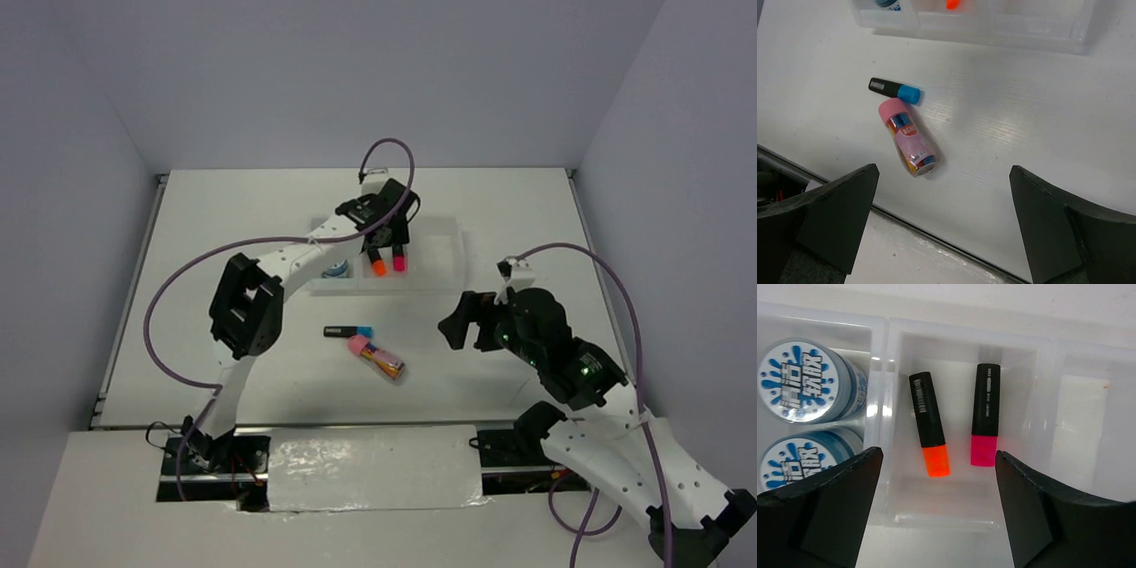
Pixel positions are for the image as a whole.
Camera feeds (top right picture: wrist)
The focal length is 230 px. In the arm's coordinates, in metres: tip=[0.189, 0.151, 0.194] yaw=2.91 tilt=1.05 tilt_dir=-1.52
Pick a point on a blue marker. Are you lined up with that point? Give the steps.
Blue marker: at (894, 90)
Spot straight below the gripper: (1006, 168)
Gap right in the picture ≈ -0.173 m
Gap up in the picture ≈ 0.126 m
Picture right, in the arm's axes = (cos(yaw), sin(yaw)) = (cos(2.91), sin(2.91)) = (-0.973, 0.230)
Picture up, in the arm's axes = (-sin(yaw), cos(yaw)) = (-0.230, -0.973)
Move = gap right × picture right + gap up × picture up = -0.173 × (-0.973, 0.230) + 0.126 × (-0.230, -0.973) = (0.139, -0.162) m
Goal = tip + move = (0.189, 0.151) + (0.139, -0.162) = (0.328, -0.011) m
Length of the move = √(0.139² + (-0.162)²) = 0.213 m
Lined up (within 0.02 m)? 0.213 ≥ 0.02, so no
